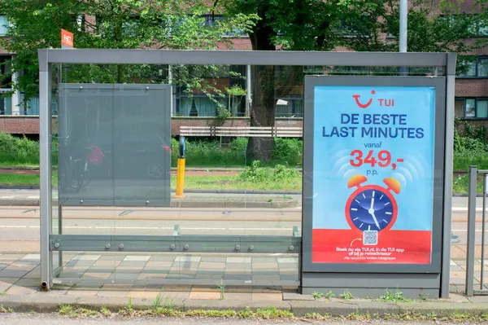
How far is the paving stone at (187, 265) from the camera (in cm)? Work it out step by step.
Edge pixels: (172, 265), (198, 265)
Physical span ≈ 30.0 cm
Span in the image = 198 - 172 = 26 px
Focal length ≈ 550 px
Depth = focal length · physical span / span in the image = 550 · 30.0 / 26 = 634.6 cm
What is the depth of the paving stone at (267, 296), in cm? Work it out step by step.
Edge pixels: (251, 297), (282, 297)
Physical span ≈ 32.9 cm
Span in the image = 282 - 251 = 31 px
Depth = focal length · physical span / span in the image = 550 · 32.9 / 31 = 583.7 cm
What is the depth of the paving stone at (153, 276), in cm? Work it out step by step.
Edge pixels: (138, 276), (166, 276)
Physical span ≈ 31.3 cm
Span in the image = 166 - 138 = 28 px
Depth = focal length · physical span / span in the image = 550 · 31.3 / 28 = 614.8 cm
